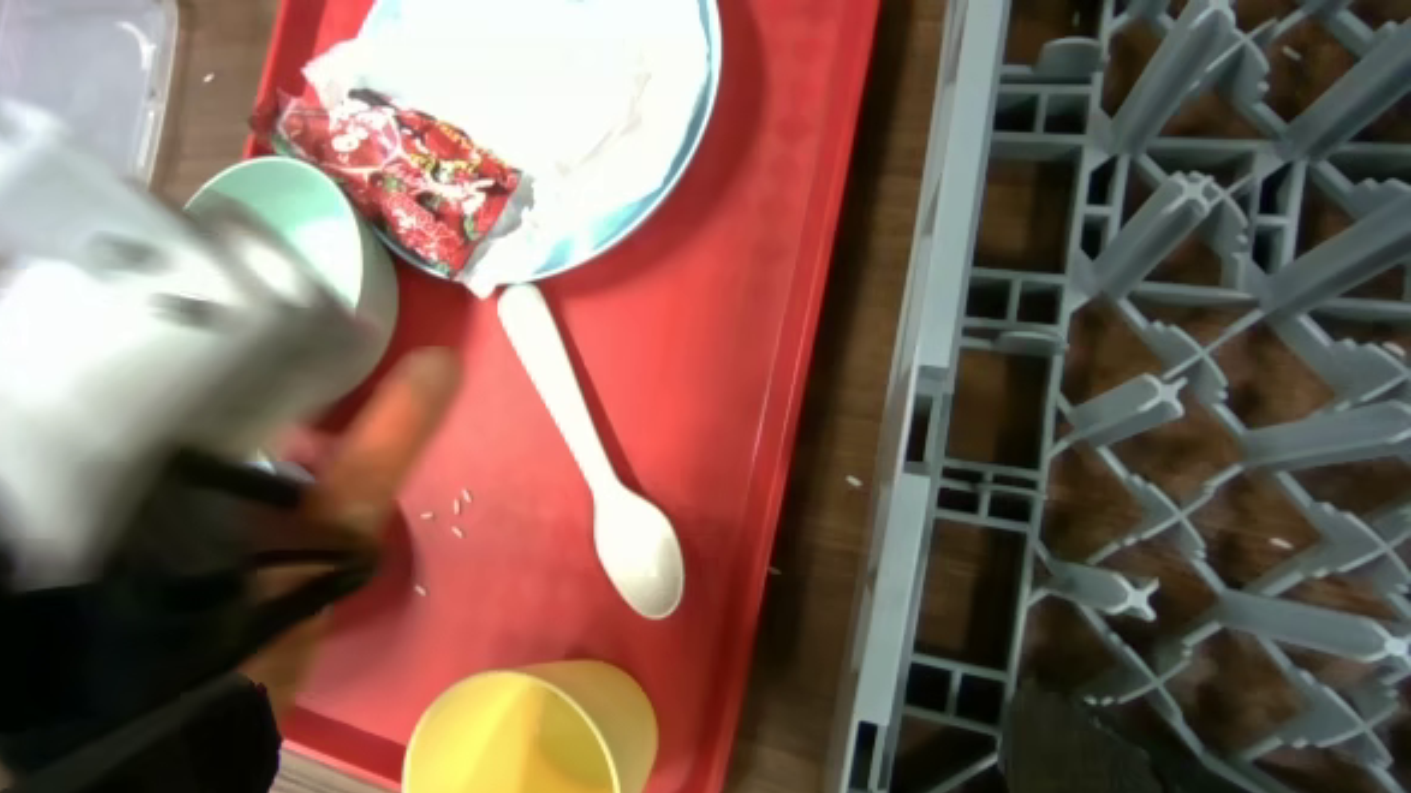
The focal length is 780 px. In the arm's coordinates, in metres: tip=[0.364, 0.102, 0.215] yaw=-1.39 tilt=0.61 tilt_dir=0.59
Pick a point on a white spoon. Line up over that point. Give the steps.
White spoon: pixel (633, 532)
Going straight down, the gripper lands at: (787, 589)
Offset right in the picture ~ -0.061 m
Offset up in the picture ~ 0.022 m
Picture right, in the arm's axes = (cos(yaw), sin(yaw)) = (cos(-1.39), sin(-1.39)) = (0.180, -0.984)
Picture up, in the arm's axes = (-sin(yaw), cos(yaw)) = (0.984, 0.180)
Move = offset right * picture right + offset up * picture up = -0.061 * (0.180, -0.984) + 0.022 * (0.984, 0.180) = (0.011, 0.064) m
New position = tip + move = (0.364, 0.102) + (0.011, 0.064) = (0.375, 0.166) m
Length of the move = sqrt(0.011**2 + 0.064**2) = 0.065 m
Lined up already (within 0.02 m)? 0.065 >= 0.02, so no
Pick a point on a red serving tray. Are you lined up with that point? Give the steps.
Red serving tray: pixel (686, 311)
Going straight down, the gripper lands at: (787, 589)
Offset right in the picture ~ -0.041 m
Offset up in the picture ~ 0.115 m
Picture right, in the arm's axes = (cos(yaw), sin(yaw)) = (cos(-1.39), sin(-1.39)) = (0.180, -0.984)
Picture up, in the arm's axes = (-sin(yaw), cos(yaw)) = (0.984, 0.180)
Move = offset right * picture right + offset up * picture up = -0.041 * (0.180, -0.984) + 0.115 * (0.984, 0.180) = (0.106, 0.061) m
New position = tip + move = (0.364, 0.102) + (0.106, 0.061) = (0.470, 0.163) m
Length of the move = sqrt(0.106**2 + 0.061**2) = 0.122 m
Lined up (within 0.02 m)? 0.122 >= 0.02, so no
